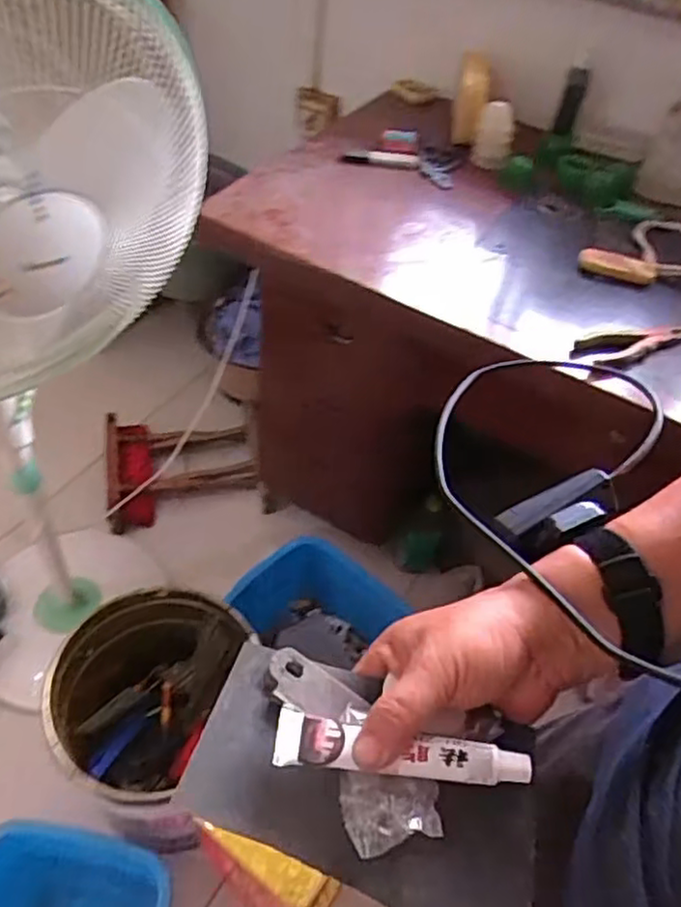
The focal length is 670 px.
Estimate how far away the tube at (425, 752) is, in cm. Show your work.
Edge pixels: (275, 735), (531, 758)
Actual span ≈ 13.2 cm
Span in pixels = √((531 - 275)² + (758 - 735)²) = 257 px
Depth = focal length · actual span / span in pixels = 670 · 13.2 / 257 = 34.4 cm
